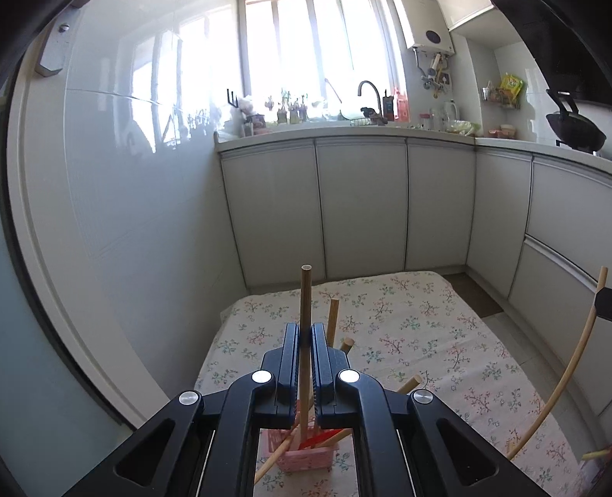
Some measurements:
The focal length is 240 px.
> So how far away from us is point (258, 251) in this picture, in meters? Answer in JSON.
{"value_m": 1.087}
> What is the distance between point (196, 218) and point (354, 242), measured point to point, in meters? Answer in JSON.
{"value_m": 0.684}
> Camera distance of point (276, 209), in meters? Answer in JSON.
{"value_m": 1.012}
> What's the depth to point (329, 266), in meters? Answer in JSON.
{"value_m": 1.115}
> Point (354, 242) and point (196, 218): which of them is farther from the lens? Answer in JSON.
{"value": "point (354, 242)"}
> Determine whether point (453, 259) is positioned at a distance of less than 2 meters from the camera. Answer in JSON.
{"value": true}
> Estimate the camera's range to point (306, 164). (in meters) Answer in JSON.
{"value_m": 0.942}
